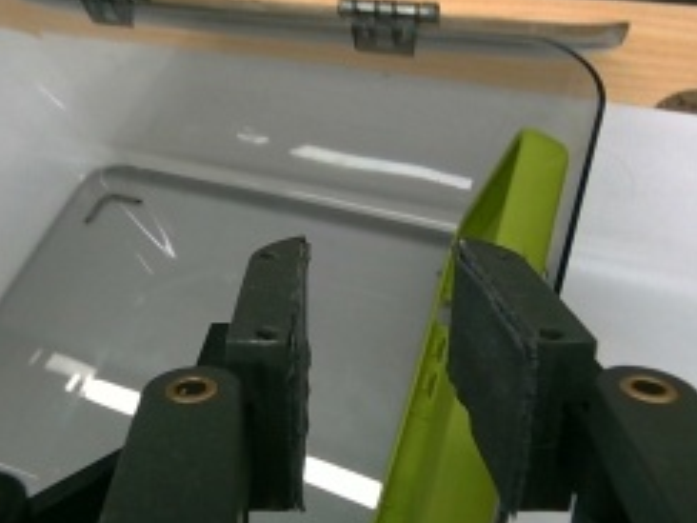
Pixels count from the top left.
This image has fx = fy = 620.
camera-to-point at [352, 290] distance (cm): 24.6
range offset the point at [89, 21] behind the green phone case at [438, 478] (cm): 10.6
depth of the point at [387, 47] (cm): 18.4
